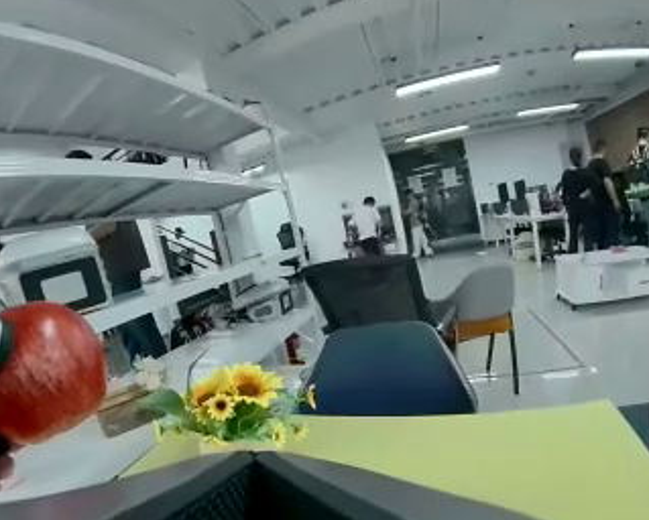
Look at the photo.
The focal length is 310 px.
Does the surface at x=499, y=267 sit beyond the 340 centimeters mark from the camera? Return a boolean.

false

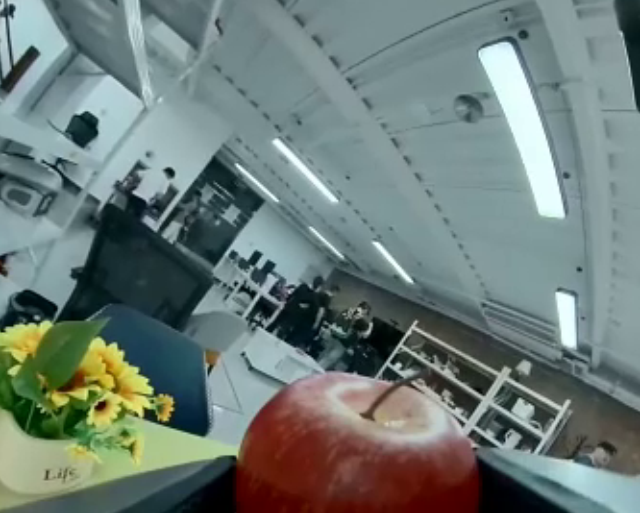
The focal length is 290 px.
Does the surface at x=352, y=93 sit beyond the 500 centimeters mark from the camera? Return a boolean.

false

